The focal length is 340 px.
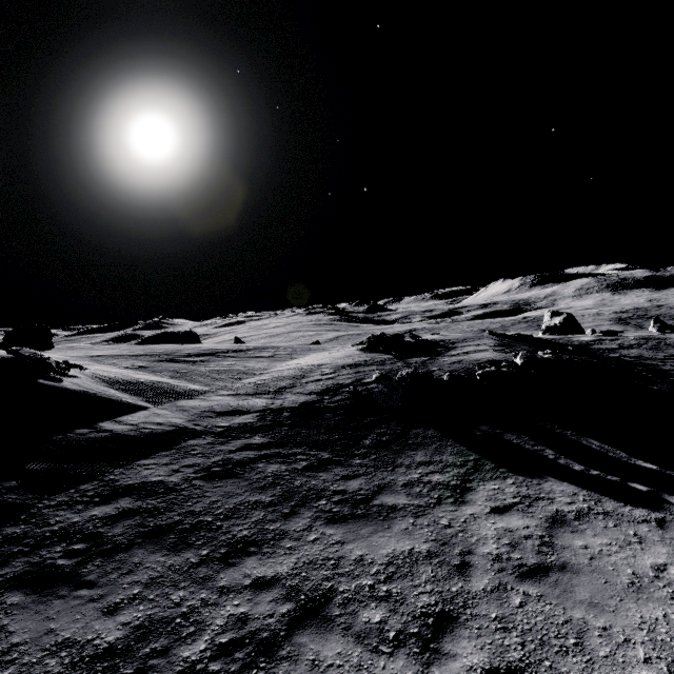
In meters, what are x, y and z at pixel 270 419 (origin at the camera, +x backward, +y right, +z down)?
(-14.48, -2.87, 3.55)

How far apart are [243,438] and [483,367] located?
1153 centimetres

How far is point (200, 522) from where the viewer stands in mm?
8109

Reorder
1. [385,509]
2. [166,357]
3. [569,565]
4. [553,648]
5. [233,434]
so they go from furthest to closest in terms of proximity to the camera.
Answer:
[166,357], [233,434], [385,509], [569,565], [553,648]

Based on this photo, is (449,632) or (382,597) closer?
(449,632)

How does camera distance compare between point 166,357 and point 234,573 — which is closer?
point 234,573

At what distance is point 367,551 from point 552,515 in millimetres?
4588

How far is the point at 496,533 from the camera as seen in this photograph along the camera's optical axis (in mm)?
7605

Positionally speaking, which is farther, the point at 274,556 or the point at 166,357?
the point at 166,357

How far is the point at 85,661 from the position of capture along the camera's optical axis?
5062mm

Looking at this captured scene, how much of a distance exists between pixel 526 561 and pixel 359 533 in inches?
135

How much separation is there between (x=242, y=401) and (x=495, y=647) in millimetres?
13826

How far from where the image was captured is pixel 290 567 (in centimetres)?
689

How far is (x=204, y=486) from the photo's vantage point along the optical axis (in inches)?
376

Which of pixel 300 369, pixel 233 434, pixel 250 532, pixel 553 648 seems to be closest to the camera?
pixel 553 648

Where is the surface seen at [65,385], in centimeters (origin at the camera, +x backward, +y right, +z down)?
(-1461, -1176, 212)

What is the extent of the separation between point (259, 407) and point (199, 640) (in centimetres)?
1111

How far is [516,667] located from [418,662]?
1.39 meters

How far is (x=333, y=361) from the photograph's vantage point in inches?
884

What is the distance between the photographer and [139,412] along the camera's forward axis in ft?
48.3

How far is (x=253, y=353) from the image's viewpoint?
2953 centimetres

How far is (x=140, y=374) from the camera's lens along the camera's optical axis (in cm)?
2050

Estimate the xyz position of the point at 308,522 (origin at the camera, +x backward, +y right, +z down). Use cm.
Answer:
(-823, -71, 454)
